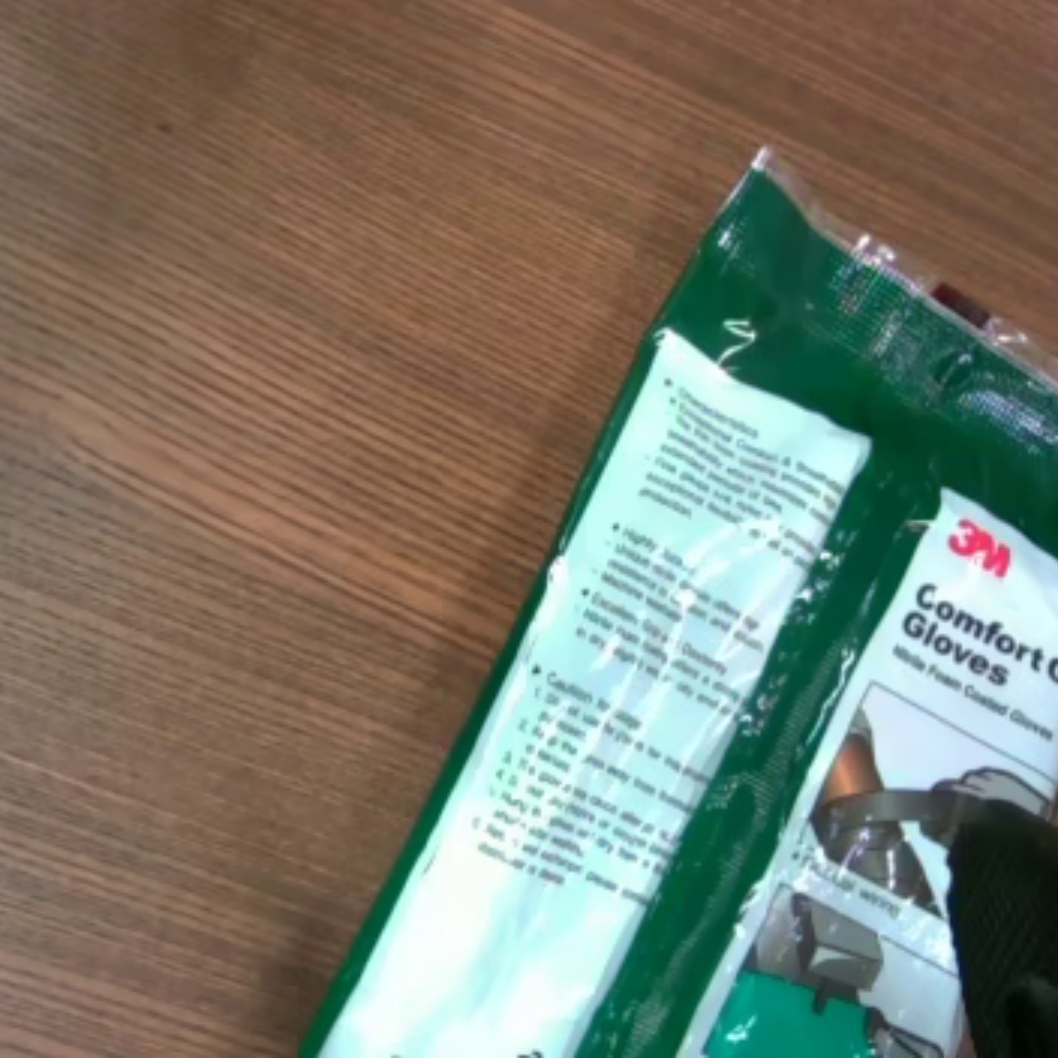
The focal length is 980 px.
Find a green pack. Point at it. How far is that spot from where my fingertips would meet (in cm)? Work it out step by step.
Where the fingertips would meet: pixel (425, 866), depth: about 9.5 cm
Green pack: pixel (819, 650), depth: about 20.7 cm
Ahead = object depth - fingertip depth = 20.7 - 9.5 = 11.2 cm
Right of the fingertips: about 8.3 cm
Down from the fingertips: about -0.6 cm
Straight-line distance = sqrt(ahead^2 + right^2 + down^2) = sqrt(11.2^2 + 8.3^2 + (-0.6)^2) = 14.0 cm
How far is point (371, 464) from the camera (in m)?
0.208
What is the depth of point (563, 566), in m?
0.200
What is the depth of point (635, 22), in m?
0.226
